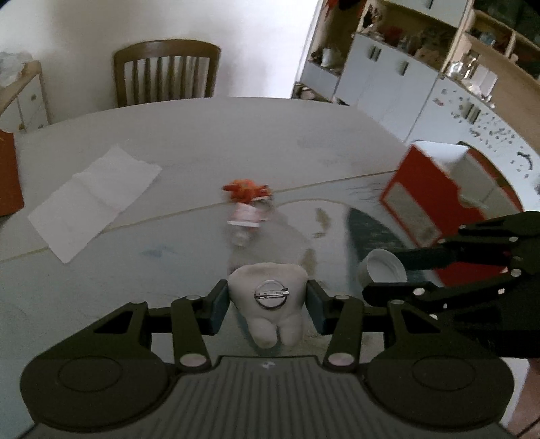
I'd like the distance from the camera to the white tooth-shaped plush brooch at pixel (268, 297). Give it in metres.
0.142 metres.
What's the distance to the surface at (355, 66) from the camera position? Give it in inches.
81.6 inches.
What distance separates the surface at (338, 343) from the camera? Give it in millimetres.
69 millimetres.
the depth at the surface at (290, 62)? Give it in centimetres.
115.6 centimetres.
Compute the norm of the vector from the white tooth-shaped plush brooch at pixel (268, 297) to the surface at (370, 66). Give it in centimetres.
256.8 centimetres.
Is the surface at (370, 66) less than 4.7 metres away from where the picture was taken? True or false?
True.
